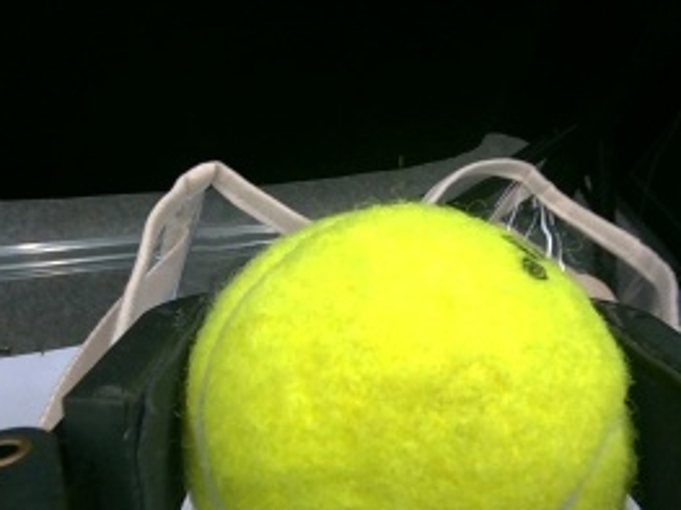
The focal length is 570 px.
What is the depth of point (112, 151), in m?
1.143
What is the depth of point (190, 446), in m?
0.078
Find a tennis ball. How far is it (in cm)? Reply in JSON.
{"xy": [410, 431], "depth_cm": 6.5}
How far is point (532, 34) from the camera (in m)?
1.239
